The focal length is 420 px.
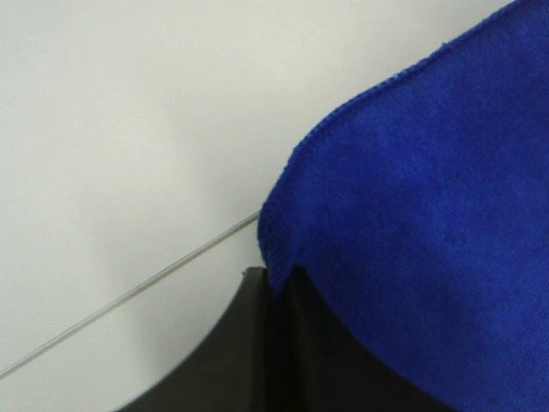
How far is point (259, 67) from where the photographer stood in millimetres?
287

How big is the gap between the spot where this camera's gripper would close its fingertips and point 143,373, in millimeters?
134

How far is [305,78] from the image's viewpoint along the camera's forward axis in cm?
27.8

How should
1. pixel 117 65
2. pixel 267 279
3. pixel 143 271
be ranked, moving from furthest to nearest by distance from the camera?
pixel 117 65, pixel 143 271, pixel 267 279

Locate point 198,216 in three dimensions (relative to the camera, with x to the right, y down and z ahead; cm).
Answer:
(-4.4, 1.7, 24.8)

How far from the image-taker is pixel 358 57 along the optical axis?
0.280 m

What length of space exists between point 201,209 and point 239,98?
3.16 inches

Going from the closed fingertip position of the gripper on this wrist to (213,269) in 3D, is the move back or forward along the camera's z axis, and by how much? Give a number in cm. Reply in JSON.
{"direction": "forward", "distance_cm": 11.5}

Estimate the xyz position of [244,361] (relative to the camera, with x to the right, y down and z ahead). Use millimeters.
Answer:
(-5, 30, 73)

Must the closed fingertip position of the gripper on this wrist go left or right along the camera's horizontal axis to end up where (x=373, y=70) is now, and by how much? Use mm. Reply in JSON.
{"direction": "right", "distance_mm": 65}

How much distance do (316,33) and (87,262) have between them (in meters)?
0.208

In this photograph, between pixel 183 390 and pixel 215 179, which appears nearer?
pixel 183 390

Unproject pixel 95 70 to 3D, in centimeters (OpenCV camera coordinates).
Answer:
(-12.6, -8.3, 30.3)

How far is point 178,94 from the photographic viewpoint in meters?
0.285

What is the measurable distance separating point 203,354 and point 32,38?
1.092 ft

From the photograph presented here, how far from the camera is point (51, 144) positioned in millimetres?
281

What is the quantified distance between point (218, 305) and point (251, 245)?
0.037 m

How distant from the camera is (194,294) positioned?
231mm

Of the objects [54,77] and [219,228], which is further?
[54,77]

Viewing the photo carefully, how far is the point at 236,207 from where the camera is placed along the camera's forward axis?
24.8cm

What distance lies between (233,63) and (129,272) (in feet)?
0.500

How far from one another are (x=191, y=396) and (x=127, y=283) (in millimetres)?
190

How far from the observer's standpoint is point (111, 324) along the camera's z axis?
23.0cm

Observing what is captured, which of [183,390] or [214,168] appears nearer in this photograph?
[183,390]

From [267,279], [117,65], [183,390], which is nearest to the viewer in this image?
[183,390]

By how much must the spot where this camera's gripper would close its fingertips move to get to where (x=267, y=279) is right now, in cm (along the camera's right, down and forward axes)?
(-0.1, -0.8, -1.3)

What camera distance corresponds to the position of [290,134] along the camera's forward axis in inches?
10.35
